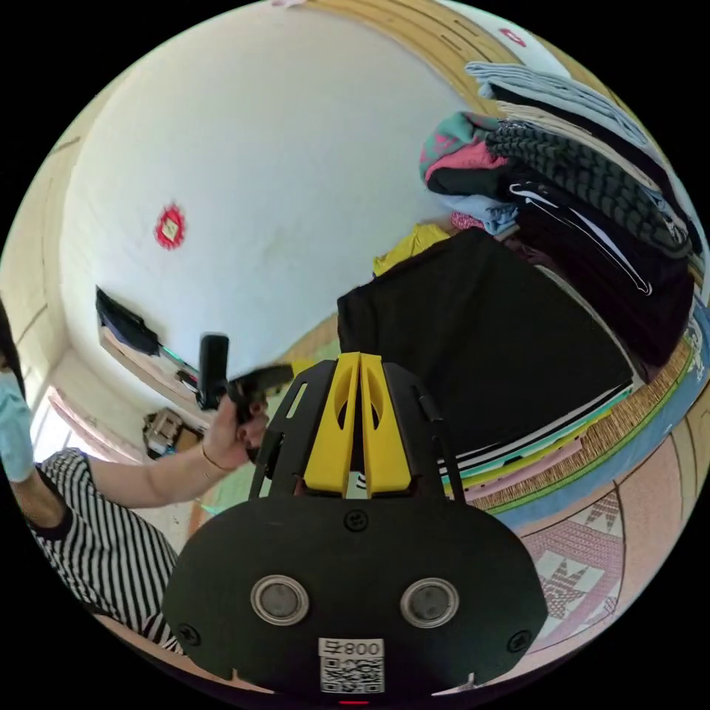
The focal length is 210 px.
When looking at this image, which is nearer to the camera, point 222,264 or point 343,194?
point 343,194

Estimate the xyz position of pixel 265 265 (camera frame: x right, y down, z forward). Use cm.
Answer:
(-57.7, -59.6, 114.2)

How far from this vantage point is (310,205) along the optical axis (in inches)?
35.72

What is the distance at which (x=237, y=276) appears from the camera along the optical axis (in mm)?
1175

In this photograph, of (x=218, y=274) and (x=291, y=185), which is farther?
(x=218, y=274)

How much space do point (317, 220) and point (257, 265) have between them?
18.77 inches

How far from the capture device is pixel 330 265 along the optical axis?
3.856 ft

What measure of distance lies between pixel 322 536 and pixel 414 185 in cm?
126.6

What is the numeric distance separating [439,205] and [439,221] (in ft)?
0.311

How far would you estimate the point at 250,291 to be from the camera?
4.146 ft

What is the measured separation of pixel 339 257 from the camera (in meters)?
1.142

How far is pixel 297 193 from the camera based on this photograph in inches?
33.43

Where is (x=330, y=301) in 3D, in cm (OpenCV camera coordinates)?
(-18.0, -40.0, 135.6)

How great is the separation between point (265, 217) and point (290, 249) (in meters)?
0.239

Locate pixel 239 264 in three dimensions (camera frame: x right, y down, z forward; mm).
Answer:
(-755, -614, 1115)

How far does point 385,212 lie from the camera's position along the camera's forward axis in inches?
37.22

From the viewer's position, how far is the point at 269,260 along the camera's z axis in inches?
44.23

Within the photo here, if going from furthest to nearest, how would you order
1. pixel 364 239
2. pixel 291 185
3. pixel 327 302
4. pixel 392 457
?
pixel 327 302 → pixel 364 239 → pixel 291 185 → pixel 392 457

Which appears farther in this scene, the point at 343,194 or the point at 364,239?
the point at 364,239

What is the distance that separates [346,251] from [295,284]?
39.1 centimetres

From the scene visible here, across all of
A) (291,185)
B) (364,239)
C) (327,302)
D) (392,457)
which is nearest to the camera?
(392,457)

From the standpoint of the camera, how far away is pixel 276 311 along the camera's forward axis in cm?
137.7

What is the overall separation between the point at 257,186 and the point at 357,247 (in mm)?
674
